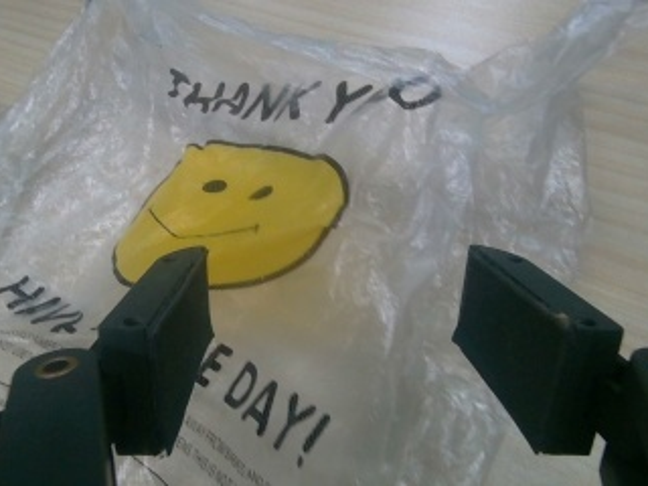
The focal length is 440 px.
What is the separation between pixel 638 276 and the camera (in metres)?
0.162

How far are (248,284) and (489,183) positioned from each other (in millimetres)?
101

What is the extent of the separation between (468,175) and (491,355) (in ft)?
0.314

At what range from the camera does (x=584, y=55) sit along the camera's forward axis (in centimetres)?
21.0

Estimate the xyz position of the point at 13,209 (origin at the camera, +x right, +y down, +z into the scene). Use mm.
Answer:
(-127, -14, 171)

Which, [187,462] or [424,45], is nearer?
[187,462]

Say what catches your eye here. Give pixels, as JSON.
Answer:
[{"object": "plastic bag", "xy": [272, 252]}]

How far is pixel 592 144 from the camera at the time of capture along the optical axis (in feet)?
0.621

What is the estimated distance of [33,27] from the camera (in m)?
0.230

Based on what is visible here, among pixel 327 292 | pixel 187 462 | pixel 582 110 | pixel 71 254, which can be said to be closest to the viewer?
pixel 187 462

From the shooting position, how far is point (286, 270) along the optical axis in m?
0.147

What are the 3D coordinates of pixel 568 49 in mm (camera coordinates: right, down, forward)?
(113, -90, 211)

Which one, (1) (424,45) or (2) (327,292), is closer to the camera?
(2) (327,292)

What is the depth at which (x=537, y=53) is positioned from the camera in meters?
0.209

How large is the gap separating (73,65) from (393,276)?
18.8cm

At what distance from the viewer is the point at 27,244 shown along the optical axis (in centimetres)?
16.3

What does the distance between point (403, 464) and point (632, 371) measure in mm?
81

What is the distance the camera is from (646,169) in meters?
0.184
